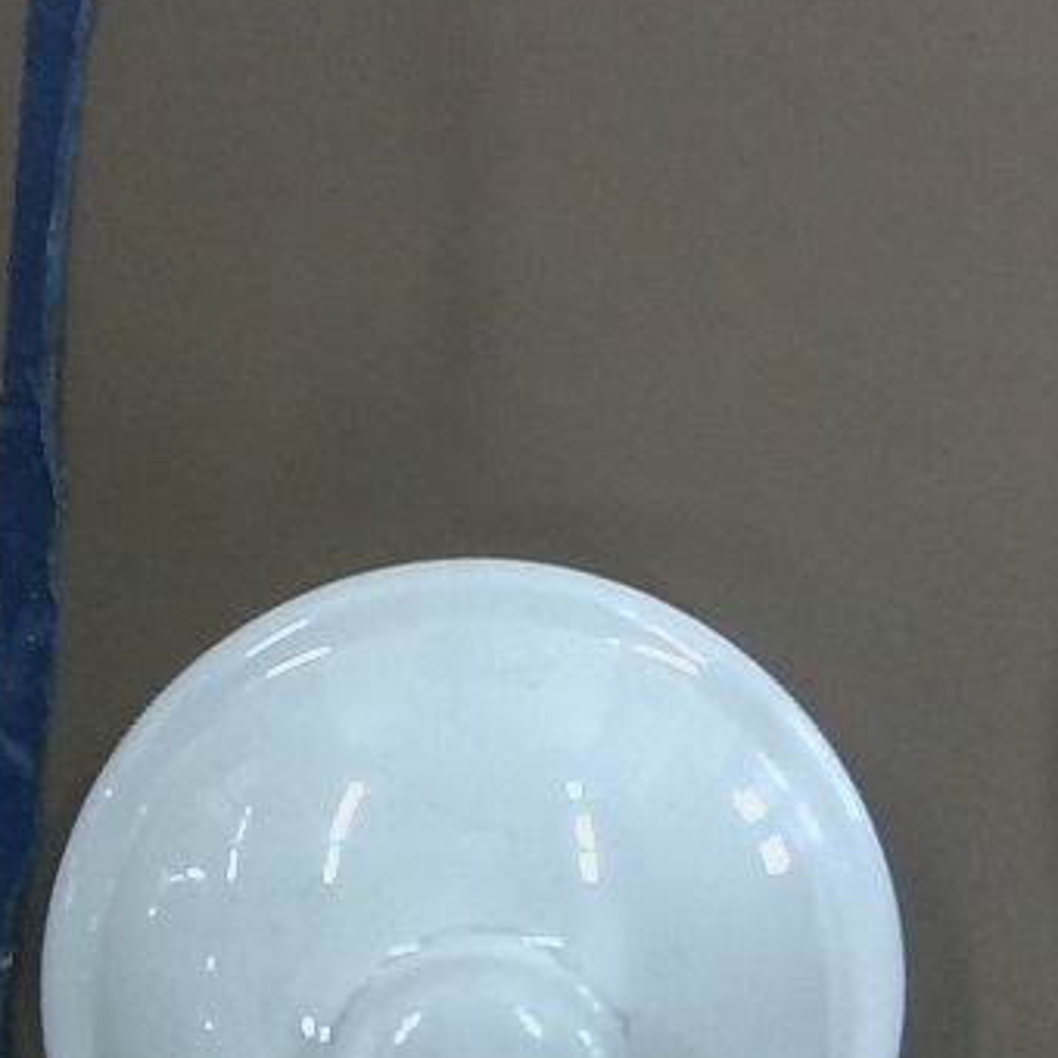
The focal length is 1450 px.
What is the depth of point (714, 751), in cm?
17.8
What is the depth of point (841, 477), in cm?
19.2
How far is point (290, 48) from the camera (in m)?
0.19
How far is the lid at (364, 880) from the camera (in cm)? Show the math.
Physical span ≈ 10.3 cm
Opposite edges: (57, 880), (888, 880)
Span in pixels = 888 - 57 = 831 px
Depth = focal length · physical span / span in pixels = 1450 · 10.3 / 831 = 18.0 cm
